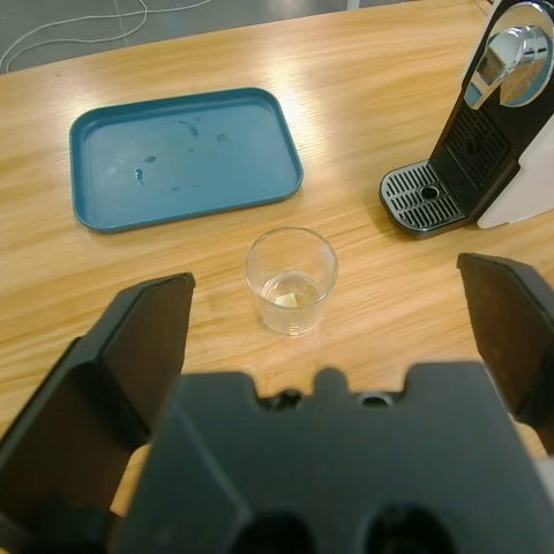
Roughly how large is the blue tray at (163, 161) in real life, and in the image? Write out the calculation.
Physical span ≈ 24.3 cm
Edge pixels: (71, 176), (290, 135)
Span in pixels = sqrt((290 - 71)^2 + (176 - 135)^2) = 223 px
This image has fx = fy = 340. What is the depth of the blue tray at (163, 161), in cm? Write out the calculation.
Distance = focal length * physical span / span in pixels = 340 * 24.3 / 223 = 37.0 cm
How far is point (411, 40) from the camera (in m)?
0.508
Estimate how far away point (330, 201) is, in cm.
38.9
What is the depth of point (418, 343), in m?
0.336
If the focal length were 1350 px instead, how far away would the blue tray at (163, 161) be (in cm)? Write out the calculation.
Distance = focal length * physical span / span in pixels = 1350 * 24.3 / 223 = 147.1 cm
